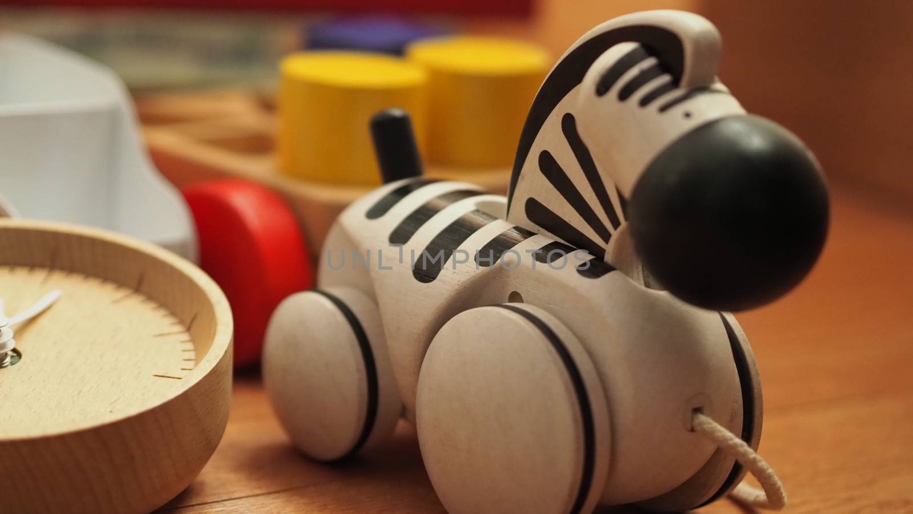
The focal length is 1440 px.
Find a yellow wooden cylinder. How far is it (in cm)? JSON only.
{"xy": [342, 112], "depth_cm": 39.2}
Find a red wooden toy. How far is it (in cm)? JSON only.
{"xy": [249, 253], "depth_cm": 38.0}
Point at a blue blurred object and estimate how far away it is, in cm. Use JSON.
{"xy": [368, 34], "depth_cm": 53.6}
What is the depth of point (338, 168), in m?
0.40
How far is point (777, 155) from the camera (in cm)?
26.4
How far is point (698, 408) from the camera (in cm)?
28.6
